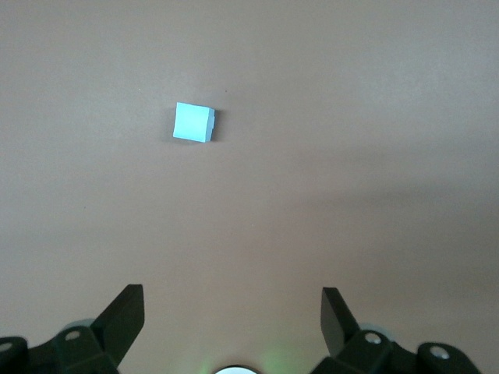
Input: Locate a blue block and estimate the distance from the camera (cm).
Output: (193, 123), 53.0 cm
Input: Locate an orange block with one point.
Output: I can't answer that: there isn't an orange block in the photo.
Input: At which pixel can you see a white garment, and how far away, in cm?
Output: This image doesn't seem to have a white garment in it.
